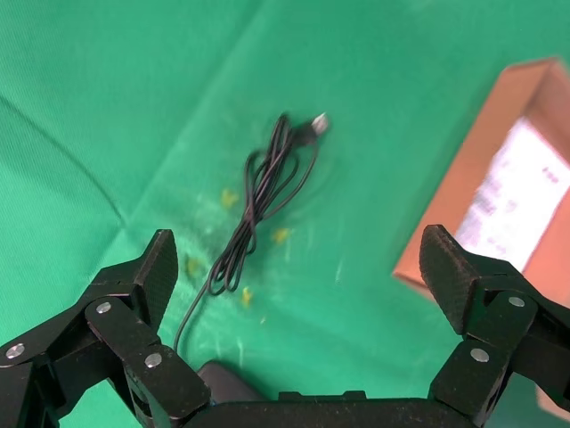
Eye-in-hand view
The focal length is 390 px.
Compute the depth of the spot at pixel (398, 142) in camera coordinates.
The camera is 34.7cm from the spot at pixel (398, 142).

Compute the depth of the spot at pixel (342, 363) in camera coordinates.
The camera is 37.1cm from the spot at pixel (342, 363).

Compute the depth of the spot at pixel (235, 373) in camera coordinates.
The camera is 32.5cm from the spot at pixel (235, 373).

Compute the depth of the spot at pixel (315, 346) in camera coordinates.
The camera is 35.4cm from the spot at pixel (315, 346).

Compute the depth of the spot at pixel (3, 193) in camera coordinates.
The camera is 23.7cm from the spot at pixel (3, 193).

